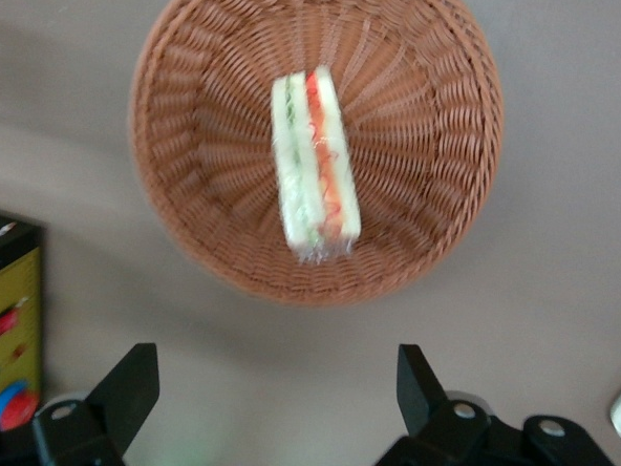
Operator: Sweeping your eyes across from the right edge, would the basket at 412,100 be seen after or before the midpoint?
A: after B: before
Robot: B: before
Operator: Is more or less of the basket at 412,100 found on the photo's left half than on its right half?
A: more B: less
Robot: B: less
